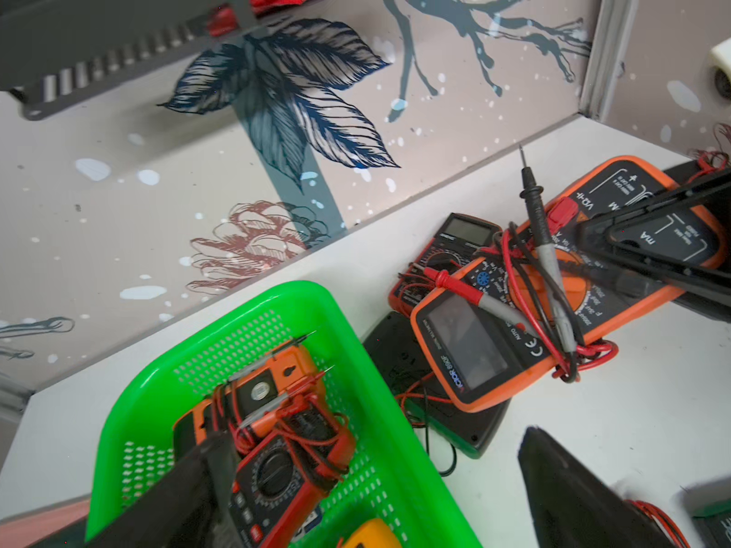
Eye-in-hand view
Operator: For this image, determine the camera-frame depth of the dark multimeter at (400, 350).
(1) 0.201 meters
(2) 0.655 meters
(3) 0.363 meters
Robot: 3
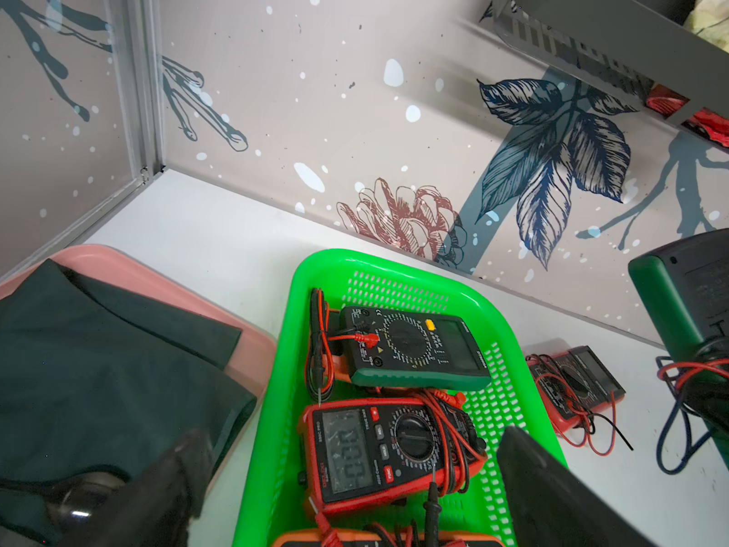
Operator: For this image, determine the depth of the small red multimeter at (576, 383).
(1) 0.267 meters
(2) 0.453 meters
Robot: 2
